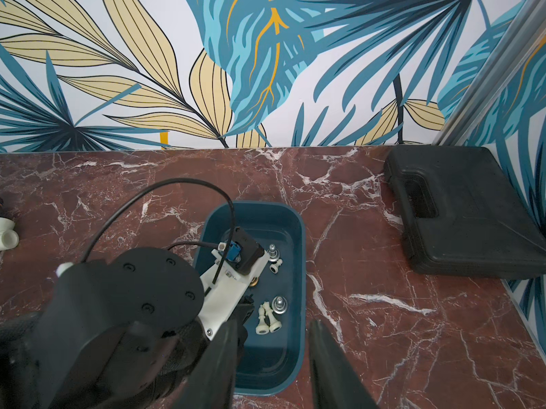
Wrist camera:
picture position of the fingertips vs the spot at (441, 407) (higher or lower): higher
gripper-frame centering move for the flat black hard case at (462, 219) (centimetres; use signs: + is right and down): 30, 10
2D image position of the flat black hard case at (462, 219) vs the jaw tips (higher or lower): higher
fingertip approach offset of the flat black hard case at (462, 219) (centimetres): 26
